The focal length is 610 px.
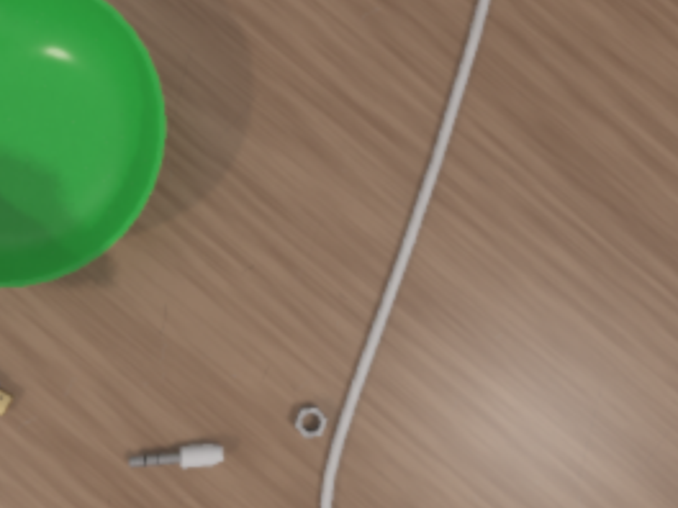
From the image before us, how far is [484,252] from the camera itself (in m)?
0.367

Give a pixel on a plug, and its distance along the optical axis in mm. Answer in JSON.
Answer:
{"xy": [183, 457], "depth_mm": 332}

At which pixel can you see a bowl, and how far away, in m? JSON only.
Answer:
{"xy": [3, 127], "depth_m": 0.339}

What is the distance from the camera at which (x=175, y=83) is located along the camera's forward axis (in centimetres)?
35.4

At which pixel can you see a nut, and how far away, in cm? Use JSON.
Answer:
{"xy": [304, 429], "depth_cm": 34.3}

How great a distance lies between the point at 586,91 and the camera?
379 millimetres

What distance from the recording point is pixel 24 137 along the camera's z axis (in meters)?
0.340
